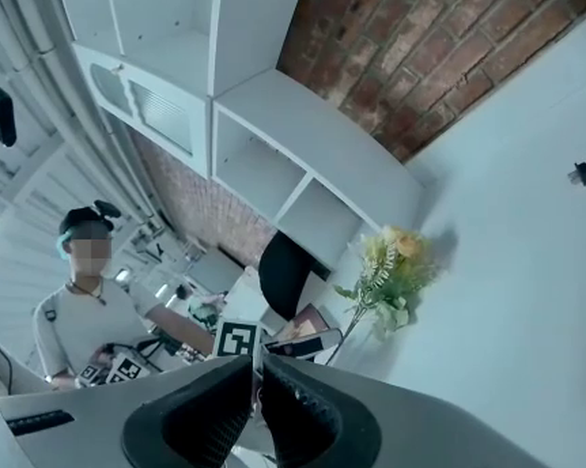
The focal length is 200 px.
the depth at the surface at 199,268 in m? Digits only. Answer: 2.241
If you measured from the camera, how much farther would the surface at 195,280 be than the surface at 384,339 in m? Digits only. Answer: 1.886
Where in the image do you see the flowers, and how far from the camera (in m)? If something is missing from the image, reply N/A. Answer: 390,271, 0.295 meters
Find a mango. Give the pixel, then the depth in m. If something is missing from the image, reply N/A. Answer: N/A
